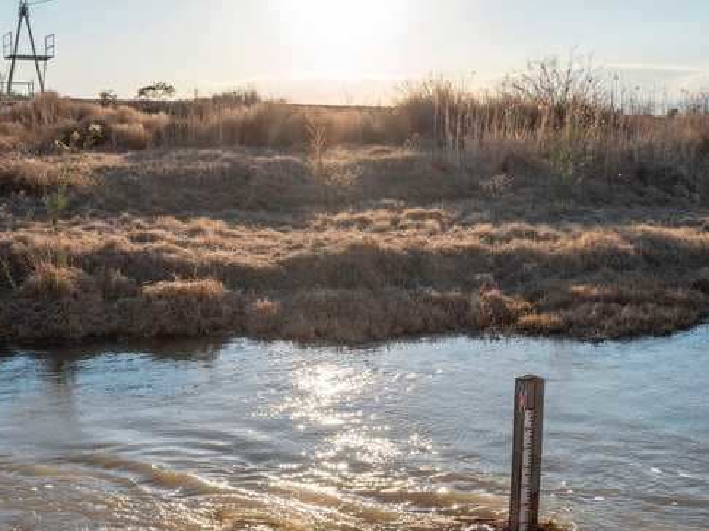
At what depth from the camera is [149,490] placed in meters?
5.30

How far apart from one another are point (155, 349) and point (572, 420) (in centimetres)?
377

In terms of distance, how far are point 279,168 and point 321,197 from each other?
1.08 m

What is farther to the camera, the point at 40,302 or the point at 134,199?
the point at 134,199

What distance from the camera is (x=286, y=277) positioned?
1017cm

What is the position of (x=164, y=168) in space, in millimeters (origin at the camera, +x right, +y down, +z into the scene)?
(-2760, -1407, 14149)

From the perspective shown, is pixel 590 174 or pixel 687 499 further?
pixel 590 174

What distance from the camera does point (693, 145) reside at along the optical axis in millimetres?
17561

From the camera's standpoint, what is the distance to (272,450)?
5986 millimetres

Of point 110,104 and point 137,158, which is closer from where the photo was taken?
point 137,158

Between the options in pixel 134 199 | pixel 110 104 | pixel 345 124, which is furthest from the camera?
pixel 110 104

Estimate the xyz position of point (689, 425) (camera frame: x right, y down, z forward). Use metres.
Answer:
(2.22, 1.06, 6.58)

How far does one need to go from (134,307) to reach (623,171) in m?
9.48

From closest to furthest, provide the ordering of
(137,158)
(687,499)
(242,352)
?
1. (687,499)
2. (242,352)
3. (137,158)

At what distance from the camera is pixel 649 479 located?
5.56 metres

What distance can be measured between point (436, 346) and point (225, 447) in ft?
10.2

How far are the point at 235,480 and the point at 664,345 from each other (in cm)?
487

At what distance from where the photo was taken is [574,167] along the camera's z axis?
15.3m

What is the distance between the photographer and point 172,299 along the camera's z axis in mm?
9203

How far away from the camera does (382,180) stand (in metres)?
14.8

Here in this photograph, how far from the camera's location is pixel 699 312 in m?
9.88

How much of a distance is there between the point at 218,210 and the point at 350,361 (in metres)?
5.43

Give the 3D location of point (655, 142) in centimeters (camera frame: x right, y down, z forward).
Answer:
(512, -210, 1699)
